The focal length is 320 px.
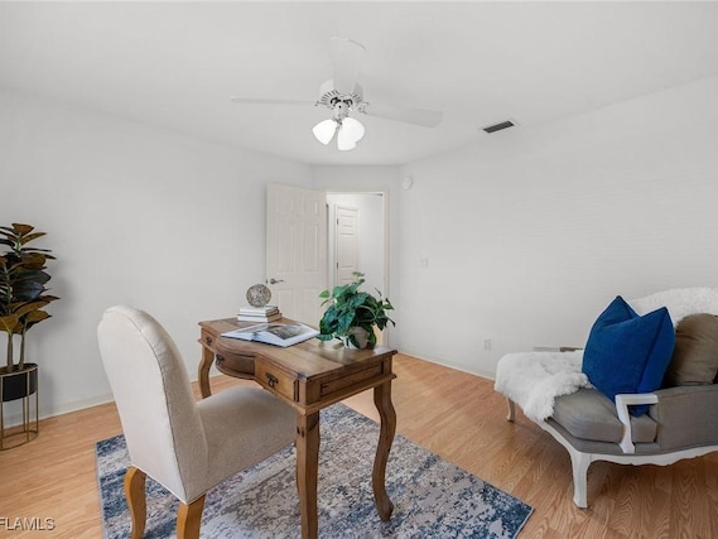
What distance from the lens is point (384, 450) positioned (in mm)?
1486

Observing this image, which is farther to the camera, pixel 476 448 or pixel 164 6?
pixel 476 448

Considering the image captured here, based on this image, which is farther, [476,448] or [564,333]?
[564,333]

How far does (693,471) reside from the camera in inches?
69.8

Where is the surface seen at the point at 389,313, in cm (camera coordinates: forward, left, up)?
(429, -42, -60)

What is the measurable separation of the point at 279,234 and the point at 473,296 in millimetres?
2304

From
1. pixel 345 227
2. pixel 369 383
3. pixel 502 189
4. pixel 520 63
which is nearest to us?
pixel 369 383

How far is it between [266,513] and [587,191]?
309cm

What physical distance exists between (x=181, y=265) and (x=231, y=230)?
2.02ft

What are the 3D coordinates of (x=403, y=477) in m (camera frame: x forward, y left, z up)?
(1.78, -0.25, -1.17)

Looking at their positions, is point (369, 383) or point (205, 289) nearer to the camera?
point (369, 383)

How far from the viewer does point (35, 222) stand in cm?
248

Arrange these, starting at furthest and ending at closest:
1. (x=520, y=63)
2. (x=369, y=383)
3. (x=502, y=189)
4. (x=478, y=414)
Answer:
(x=502, y=189) → (x=478, y=414) → (x=520, y=63) → (x=369, y=383)

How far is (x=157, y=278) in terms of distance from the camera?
3.02 metres

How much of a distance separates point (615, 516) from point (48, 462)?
3.13 m

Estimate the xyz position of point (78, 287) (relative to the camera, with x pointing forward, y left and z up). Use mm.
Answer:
(2638, 2230, -143)

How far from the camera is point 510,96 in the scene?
7.58 feet

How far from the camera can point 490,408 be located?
2.57 m

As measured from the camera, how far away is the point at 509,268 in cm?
305

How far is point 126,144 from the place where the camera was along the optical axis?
2824 millimetres

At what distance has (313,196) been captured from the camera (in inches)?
159

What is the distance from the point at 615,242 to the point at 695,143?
30.8 inches

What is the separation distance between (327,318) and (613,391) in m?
1.53
